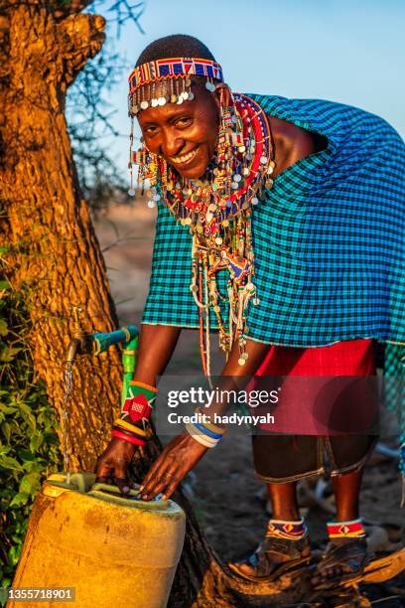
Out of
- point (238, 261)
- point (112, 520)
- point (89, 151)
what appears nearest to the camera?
point (112, 520)

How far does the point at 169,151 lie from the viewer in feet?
8.64

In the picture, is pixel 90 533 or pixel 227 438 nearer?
pixel 90 533

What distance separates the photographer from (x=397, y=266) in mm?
3209

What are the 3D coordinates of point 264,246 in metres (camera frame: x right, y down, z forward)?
(0.22, -0.21, 2.87)

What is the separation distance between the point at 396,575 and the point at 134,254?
17.2 metres

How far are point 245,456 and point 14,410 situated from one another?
333cm

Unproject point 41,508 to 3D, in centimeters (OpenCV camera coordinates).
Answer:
(-52, 65, 254)

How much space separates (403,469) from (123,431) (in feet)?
3.80

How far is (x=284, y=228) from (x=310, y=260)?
0.50 ft

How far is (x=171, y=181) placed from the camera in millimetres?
2926

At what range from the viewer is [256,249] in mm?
2885

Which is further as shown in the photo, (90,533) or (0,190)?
(0,190)

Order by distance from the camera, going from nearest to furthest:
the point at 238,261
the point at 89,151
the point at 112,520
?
1. the point at 112,520
2. the point at 238,261
3. the point at 89,151

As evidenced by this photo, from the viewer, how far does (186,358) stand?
951cm

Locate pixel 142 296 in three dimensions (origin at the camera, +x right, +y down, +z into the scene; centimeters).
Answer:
(-122, -15, 1611)

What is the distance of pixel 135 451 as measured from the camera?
302cm

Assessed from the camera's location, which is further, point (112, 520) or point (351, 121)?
point (351, 121)

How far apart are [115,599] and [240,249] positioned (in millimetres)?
1262

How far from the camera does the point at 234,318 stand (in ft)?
9.37

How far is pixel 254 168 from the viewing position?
9.10 ft

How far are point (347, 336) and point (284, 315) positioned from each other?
0.34 metres

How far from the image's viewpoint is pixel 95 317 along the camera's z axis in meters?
3.26
